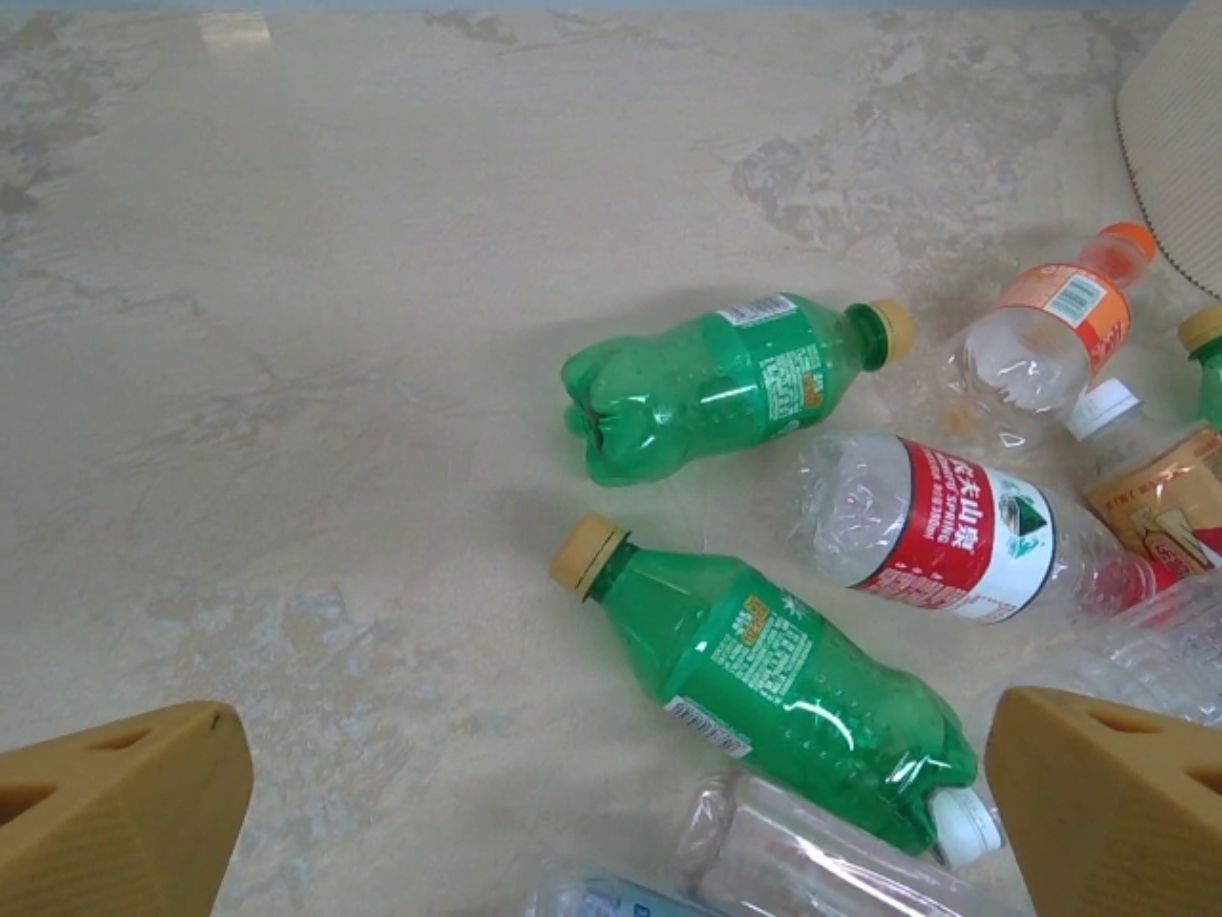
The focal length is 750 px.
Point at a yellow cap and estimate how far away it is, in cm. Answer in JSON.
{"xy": [583, 554], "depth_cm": 27.4}
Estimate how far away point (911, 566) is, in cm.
27.0
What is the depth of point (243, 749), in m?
0.095
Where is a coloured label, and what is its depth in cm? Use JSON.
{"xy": [974, 549], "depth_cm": 27.0}
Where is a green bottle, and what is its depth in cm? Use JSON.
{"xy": [749, 373], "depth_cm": 29.6}
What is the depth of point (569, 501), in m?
0.325
